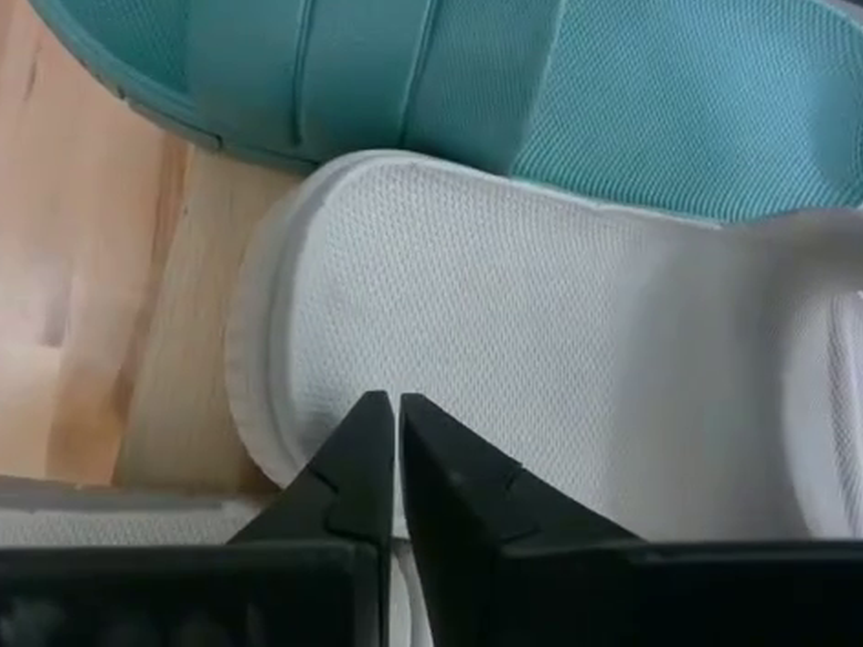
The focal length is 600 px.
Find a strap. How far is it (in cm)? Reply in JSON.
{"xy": [494, 24], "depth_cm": 12.5}
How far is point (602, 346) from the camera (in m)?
0.148
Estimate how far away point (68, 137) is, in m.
0.285
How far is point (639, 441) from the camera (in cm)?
14.8
